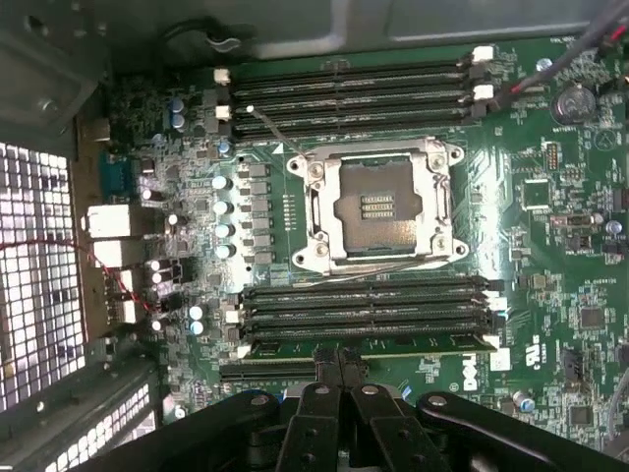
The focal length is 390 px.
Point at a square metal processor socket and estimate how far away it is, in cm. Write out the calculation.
Position in the image: (379, 202)
Opposite edges: (307, 210), (450, 202)
Size in pixels = sqrt((450 - 307)**2 + (210 - 202)**2) = 143 px
Physical size ~ 8.4 cm
Depth = focal length * physical size / size in pixels = 390 * 8.4 / 143 = 22.9 cm
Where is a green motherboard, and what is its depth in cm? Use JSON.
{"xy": [551, 245], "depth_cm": 22.5}
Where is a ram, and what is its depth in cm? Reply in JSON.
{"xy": [369, 344], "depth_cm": 23.0}
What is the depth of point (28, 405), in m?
0.17
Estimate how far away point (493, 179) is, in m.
0.23
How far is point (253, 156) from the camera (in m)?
0.24
